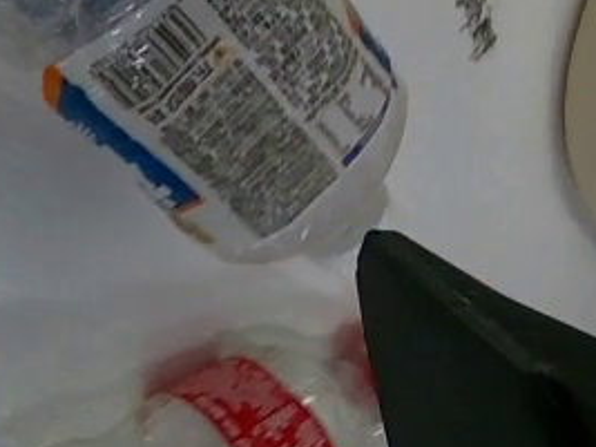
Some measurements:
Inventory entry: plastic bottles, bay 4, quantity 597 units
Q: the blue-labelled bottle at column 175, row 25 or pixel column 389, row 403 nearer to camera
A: pixel column 389, row 403
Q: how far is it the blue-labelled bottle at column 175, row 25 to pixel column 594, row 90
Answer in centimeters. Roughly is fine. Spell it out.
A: twenty-one centimetres
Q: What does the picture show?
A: A plastic container with a blue, orange and white printed label lies on a white surface, with a clear and red plastic item below it and a dark object at the lower right.
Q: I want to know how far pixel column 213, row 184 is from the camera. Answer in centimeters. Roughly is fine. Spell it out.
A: nineteen centimetres
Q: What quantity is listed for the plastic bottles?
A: 597 units
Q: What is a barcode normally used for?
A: Scanning to identify a product
